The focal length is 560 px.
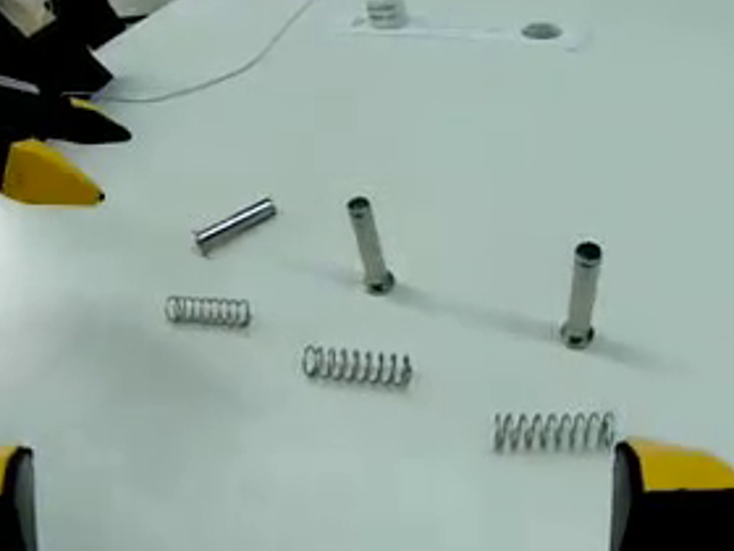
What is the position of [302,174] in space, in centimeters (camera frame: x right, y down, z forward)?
(-4.7, -7.3, 39.5)

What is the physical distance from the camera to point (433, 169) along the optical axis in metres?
0.370

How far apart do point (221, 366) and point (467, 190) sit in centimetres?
18.6

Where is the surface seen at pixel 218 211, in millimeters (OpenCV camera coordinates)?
(-106, -45, 385)

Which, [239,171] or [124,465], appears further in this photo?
[239,171]

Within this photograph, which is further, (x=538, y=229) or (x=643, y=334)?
(x=538, y=229)

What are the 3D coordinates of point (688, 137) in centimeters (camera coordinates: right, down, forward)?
(22.9, -8.8, 33.4)

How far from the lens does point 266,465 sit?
9.54 inches

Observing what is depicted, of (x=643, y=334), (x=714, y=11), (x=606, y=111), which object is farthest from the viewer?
(x=714, y=11)

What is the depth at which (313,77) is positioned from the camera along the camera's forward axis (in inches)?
19.92

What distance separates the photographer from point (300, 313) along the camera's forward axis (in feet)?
0.996

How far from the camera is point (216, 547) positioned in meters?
0.216

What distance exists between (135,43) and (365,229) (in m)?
0.675

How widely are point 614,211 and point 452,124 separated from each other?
149 mm

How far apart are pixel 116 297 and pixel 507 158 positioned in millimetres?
279

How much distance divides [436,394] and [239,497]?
0.332 feet

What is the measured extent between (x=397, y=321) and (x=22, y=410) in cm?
23.3

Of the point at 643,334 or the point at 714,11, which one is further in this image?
the point at 714,11

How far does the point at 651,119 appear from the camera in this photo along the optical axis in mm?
356

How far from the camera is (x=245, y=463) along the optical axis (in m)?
0.245

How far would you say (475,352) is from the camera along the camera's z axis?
0.263 meters

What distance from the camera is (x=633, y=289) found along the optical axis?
0.869 ft

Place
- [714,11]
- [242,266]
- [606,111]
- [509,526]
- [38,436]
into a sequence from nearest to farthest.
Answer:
[509,526] → [38,436] → [242,266] → [606,111] → [714,11]
